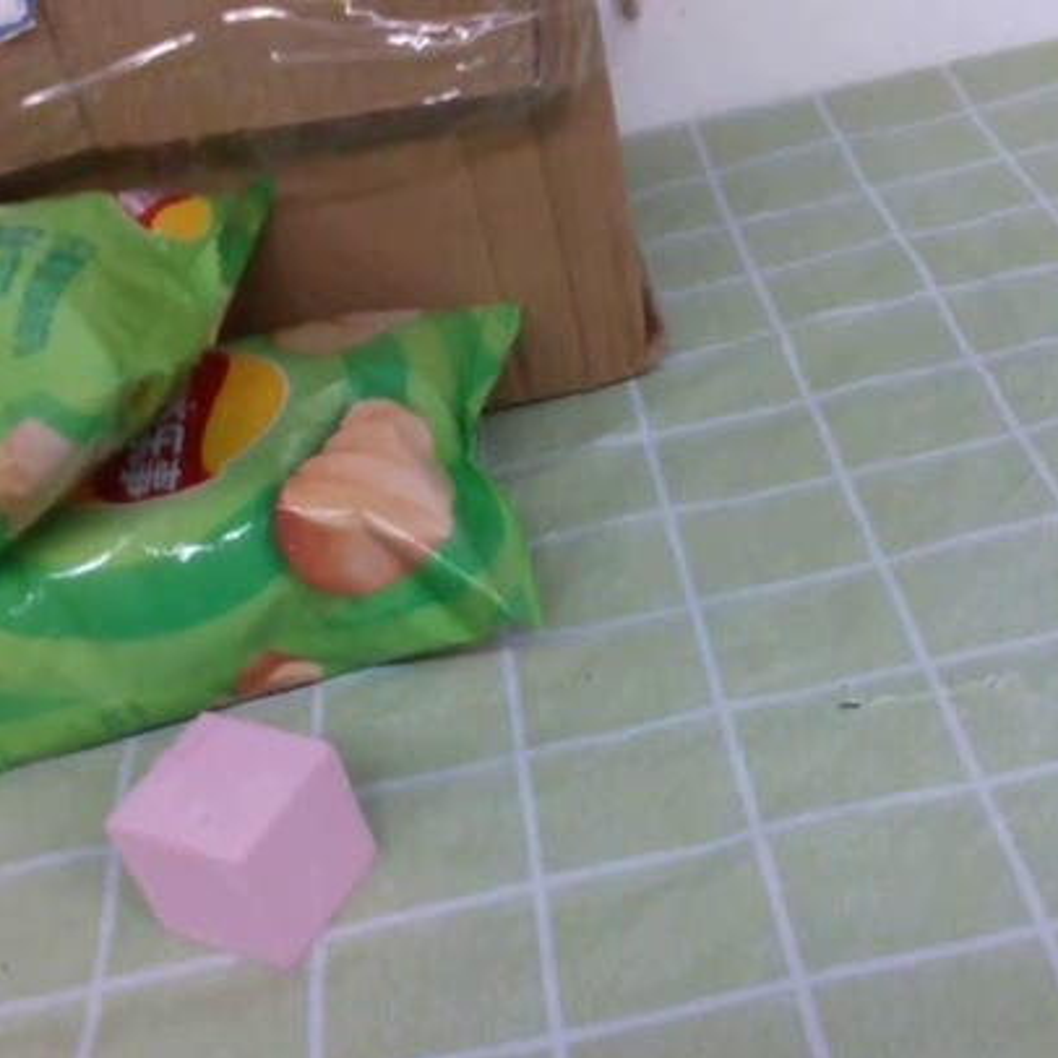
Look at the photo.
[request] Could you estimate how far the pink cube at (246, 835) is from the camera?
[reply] 31.2 centimeters
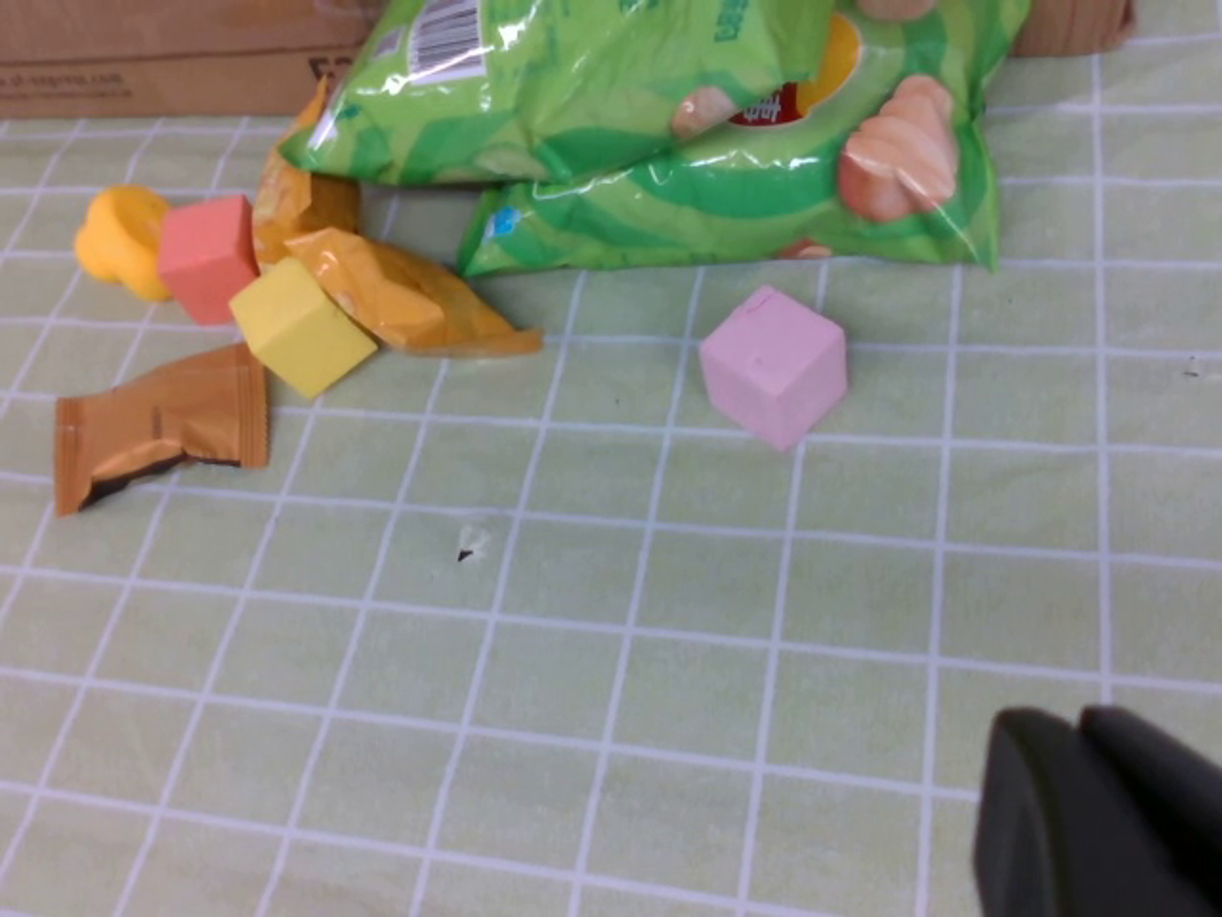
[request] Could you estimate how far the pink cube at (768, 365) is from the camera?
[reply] 37.9 centimeters
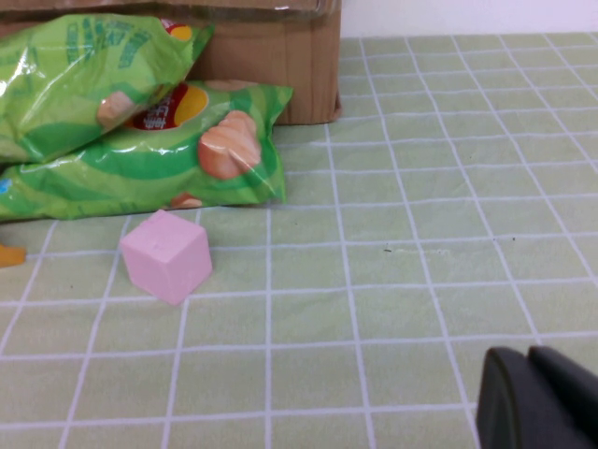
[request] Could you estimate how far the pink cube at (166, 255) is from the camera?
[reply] 30.8 centimeters
